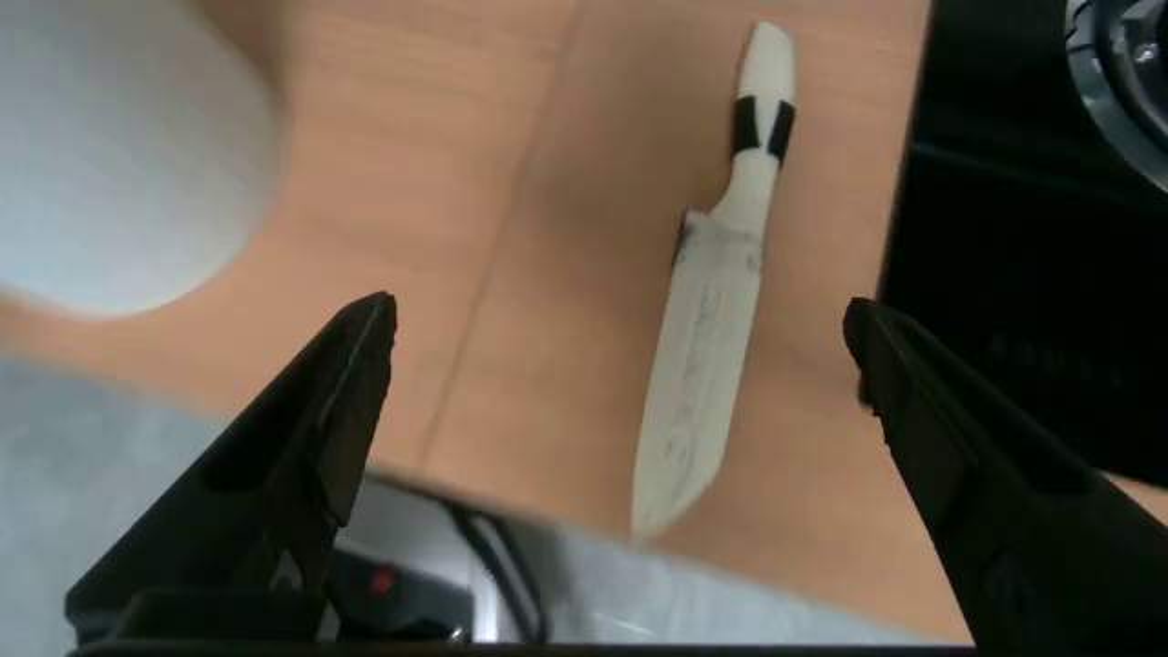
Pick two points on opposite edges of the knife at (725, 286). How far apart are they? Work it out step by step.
True size ≈ 4.6 cm
Edge pixels: (672, 276), (758, 293)
Size in the image = √((758 - 672)² + (293 - 276)²) = 88 px
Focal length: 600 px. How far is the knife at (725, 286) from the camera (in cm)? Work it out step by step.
Distance = focal length × true size / size in the image = 600 × 4.6 / 88 = 31.4 cm
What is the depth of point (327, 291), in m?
0.333
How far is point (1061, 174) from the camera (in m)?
0.344
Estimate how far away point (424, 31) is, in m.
0.373
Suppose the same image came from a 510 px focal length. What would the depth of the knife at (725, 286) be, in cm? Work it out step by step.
Distance = focal length × true size / size in the image = 510 × 4.6 / 88 = 26.7 cm
